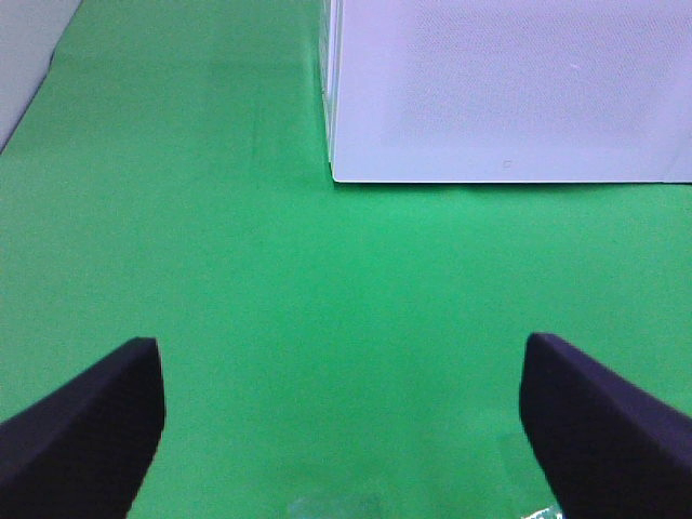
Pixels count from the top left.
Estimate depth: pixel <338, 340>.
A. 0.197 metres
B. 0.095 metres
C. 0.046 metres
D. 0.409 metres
D

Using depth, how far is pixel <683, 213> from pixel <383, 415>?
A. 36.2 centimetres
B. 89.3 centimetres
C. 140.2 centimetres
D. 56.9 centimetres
A

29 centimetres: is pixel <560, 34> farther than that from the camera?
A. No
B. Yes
B

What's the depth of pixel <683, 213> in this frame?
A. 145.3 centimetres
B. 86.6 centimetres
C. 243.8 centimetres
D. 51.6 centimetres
D

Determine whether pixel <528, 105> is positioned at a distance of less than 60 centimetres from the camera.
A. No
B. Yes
B

